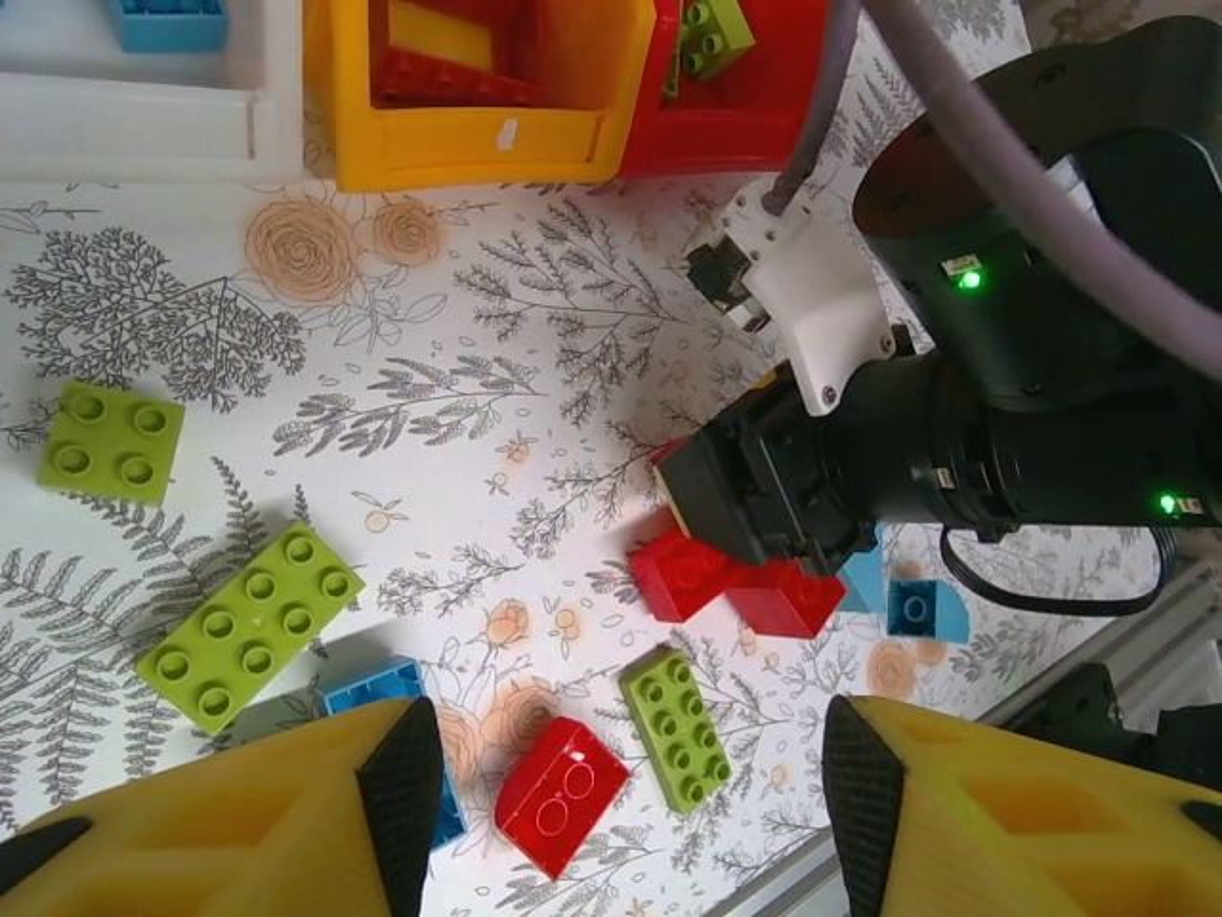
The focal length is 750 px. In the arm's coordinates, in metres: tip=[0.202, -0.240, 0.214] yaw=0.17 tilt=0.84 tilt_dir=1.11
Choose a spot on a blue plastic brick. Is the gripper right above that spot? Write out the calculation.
Blue plastic brick: at (396, 682)
Going straight down, the gripper lands at: (314, 655)
Offset right in the picture ≈ 0.024 m
Offset up in the picture ≈ -0.009 m
Picture right, in the arm's axes = (cos(yaw), sin(yaw)) = (cos(0.17), sin(0.17)) = (0.986, 0.169)
Picture up, in the arm's axes = (-sin(yaw), cos(yaw)) = (-0.169, 0.986)
Move = offset right × picture right + offset up × picture up = 0.024 × (0.986, 0.169) + (-0.009) × (-0.169, 0.986) = (0.025, -0.005) m
Target = tip + move = (0.202, -0.240) + (0.025, -0.005) = (0.227, -0.245) m
Length of the move = √(0.025² + (-0.005)²) = 0.025 m
Lined up (within 0.02 m)? 0.025 ≥ 0.02, so no
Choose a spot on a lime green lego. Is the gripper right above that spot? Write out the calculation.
Lime green lego: at (231, 648)
Going straight down, the gripper lands at: (314, 655)
Offset right in the picture ≈ -0.028 m
Offset up in the picture ≈ 0.005 m
Picture right, in the arm's axes = (cos(yaw), sin(yaw)) = (cos(0.17), sin(0.17)) = (0.986, 0.169)
Picture up, in the arm's axes = (-sin(yaw), cos(yaw)) = (-0.169, 0.986)
Move = offset right × picture right + offset up × picture up = -0.028 × (0.986, 0.169) + 0.005 × (-0.169, 0.986) = (-0.028, 0.000) m
Target = tip + move = (0.202, -0.240) + (-0.028, 0.000) = (0.174, -0.240) m
Length of the move = √((-0.028)² + 0.000²) = 0.028 m
Lined up (within 0.02 m)? 0.028 ≥ 0.02, so no
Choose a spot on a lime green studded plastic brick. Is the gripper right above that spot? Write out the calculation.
Lime green studded plastic brick: at (663, 698)
Going straight down, the gripper lands at: (314, 655)
Offset right in the picture ≈ 0.139 m
Offset up in the picture ≈ -0.023 m
Picture right, in the arm's axes = (cos(yaw), sin(yaw)) = (cos(0.17), sin(0.17)) = (0.986, 0.169)
Picture up, in the arm's axes = (-sin(yaw), cos(yaw)) = (-0.169, 0.986)
Move = offset right × picture right + offset up × picture up = 0.139 × (0.986, 0.169) + (-0.023) × (-0.169, 0.986) = (0.141, 0.001) m
Target = tip + move = (0.202, -0.240) + (0.141, 0.001) = (0.343, -0.239) m
Length of the move = √(0.141² + 0.001²) = 0.141 m
Lined up (within 0.02 m)? 0.141 ≥ 0.02, so no
